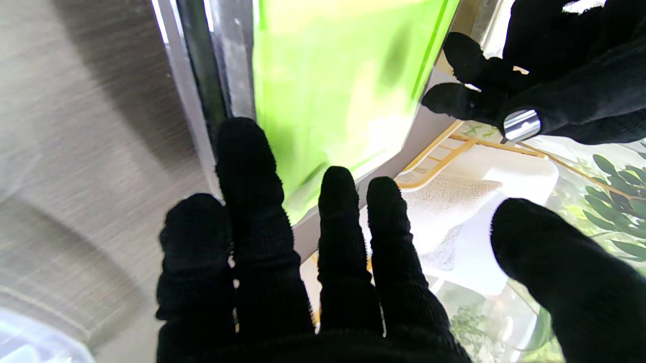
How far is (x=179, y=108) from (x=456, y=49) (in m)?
0.17

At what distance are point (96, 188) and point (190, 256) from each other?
0.08 m

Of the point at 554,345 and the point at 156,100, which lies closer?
the point at 156,100

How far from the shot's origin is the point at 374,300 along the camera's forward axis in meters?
0.10

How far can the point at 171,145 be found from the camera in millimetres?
132

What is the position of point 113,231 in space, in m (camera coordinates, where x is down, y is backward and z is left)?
(0.026, -0.136, 0.107)

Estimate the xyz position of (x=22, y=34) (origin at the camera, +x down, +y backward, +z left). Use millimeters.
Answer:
(-41, -76, 88)

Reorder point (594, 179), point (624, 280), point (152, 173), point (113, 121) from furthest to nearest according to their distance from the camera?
1. point (594, 179)
2. point (152, 173)
3. point (113, 121)
4. point (624, 280)

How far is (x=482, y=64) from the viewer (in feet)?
0.57

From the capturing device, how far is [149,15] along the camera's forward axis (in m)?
0.10

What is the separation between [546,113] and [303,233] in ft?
0.84

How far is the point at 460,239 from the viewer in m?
0.34

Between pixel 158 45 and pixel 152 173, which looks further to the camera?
pixel 152 173

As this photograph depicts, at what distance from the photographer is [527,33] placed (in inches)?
6.56

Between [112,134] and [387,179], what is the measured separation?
11.6 centimetres

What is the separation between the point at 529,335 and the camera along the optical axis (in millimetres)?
270

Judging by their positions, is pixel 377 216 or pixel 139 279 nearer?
pixel 377 216

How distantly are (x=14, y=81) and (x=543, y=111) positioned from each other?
199 mm

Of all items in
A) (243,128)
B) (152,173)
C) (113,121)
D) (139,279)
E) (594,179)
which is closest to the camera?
(243,128)

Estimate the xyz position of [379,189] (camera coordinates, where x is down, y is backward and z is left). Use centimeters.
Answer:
(0.5, -12.3, -2.2)

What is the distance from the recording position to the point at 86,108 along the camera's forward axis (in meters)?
0.10

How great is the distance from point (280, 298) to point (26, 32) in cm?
10.6

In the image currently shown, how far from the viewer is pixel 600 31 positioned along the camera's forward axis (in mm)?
146
